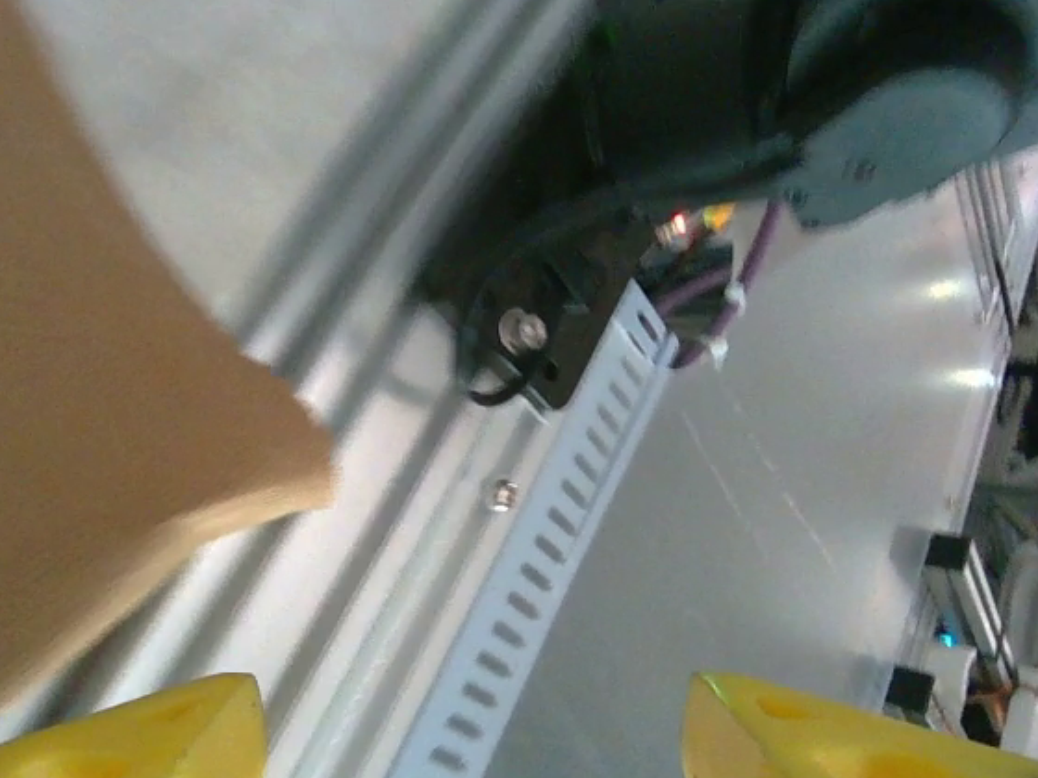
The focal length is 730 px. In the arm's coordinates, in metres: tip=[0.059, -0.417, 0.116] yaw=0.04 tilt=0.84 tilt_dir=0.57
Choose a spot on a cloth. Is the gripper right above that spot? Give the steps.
Cloth: pixel (34, 362)
Going straight down, the gripper lands at: (171, 575)
Offset right in the image ≈ -0.026 m
Offset up in the image ≈ 0.047 m
Image right, in the arm's axes = (cos(yaw), sin(yaw)) = (cos(0.04), sin(0.04)) = (0.999, 0.040)
Image up, in the arm's axes = (-sin(yaw), cos(yaw)) = (-0.040, 0.999)
Move = offset right × image right + offset up × image up = -0.026 × (0.999, 0.040) + 0.047 × (-0.040, 0.999) = (-0.028, 0.046) m
New position = tip + move = (0.059, -0.417) + (-0.028, 0.046) = (0.031, -0.371) m
Length of the move = √((-0.028)² + 0.046²) = 0.054 m
Lined up (within 0.02 m)? 0.054 ≥ 0.02, so no
